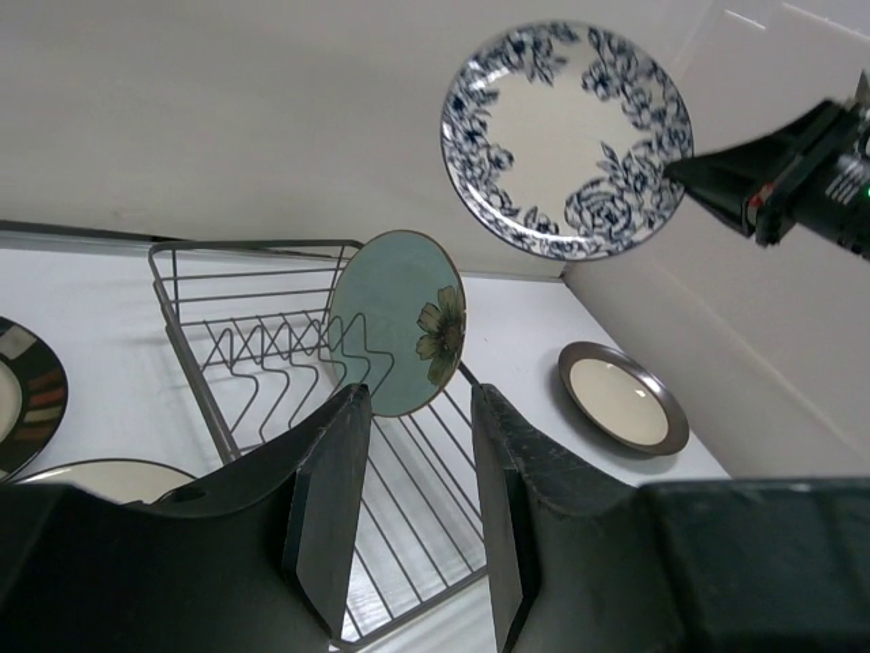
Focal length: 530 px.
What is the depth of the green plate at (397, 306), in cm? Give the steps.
Actual size ≈ 19.4 cm
Edge pixels: (396, 231), (396, 415)
Apparent size = 415 - 231 = 184 px
Depth = focal length · actual size / apparent size = 530 · 19.4 / 184 = 55.9 cm
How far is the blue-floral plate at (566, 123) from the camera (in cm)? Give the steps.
Actual size ≈ 21.5 cm
Edge pixels: (442, 140), (692, 140)
Apparent size = 692 - 442 = 250 px
Depth = focal length · actual size / apparent size = 530 · 21.5 / 250 = 45.6 cm
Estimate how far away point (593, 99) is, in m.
0.463
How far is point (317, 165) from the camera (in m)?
0.715
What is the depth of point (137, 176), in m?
0.623
